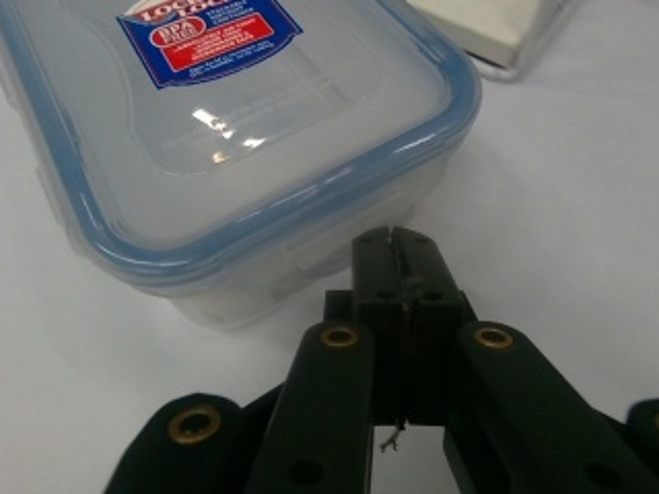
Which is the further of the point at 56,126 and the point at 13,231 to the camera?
the point at 13,231

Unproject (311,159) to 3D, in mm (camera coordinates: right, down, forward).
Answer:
(-4, -19, 97)

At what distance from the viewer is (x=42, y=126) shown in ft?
0.330

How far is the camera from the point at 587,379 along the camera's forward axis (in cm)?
11.7

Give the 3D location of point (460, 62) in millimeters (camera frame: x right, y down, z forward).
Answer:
(30, -42, 100)

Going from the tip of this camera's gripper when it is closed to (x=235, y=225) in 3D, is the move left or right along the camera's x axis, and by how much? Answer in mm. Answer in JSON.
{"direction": "left", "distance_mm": 31}

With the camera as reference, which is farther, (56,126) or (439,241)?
(439,241)

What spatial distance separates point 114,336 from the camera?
0.421 ft

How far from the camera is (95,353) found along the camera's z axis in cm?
12.6

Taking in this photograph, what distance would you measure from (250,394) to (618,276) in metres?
0.112

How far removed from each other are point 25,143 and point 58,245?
49 mm

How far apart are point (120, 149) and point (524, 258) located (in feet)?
0.373

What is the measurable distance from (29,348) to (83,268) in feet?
0.086

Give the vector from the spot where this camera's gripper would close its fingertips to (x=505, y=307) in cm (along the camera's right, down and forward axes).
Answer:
(3.8, 1.1, 1.6)

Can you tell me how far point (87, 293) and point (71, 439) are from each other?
1.60 inches

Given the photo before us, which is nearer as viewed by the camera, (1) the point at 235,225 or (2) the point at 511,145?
(1) the point at 235,225

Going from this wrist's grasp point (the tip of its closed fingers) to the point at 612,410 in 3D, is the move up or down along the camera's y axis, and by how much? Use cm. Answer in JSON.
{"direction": "down", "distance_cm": 3.6}

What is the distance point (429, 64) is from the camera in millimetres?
100

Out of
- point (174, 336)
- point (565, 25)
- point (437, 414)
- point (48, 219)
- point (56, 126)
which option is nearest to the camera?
point (437, 414)

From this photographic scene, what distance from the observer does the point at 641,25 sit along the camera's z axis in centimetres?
18.3

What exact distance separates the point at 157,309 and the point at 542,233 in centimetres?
11.9

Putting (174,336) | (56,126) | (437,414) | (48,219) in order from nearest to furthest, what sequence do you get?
(437,414)
(56,126)
(174,336)
(48,219)

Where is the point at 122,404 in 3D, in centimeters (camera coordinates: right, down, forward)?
(-5.4, 4.1, 11.9)

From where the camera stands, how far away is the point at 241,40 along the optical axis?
0.374ft

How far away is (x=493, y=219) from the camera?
0.142m

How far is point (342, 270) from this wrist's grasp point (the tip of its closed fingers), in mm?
16

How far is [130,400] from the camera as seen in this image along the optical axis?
0.393 feet
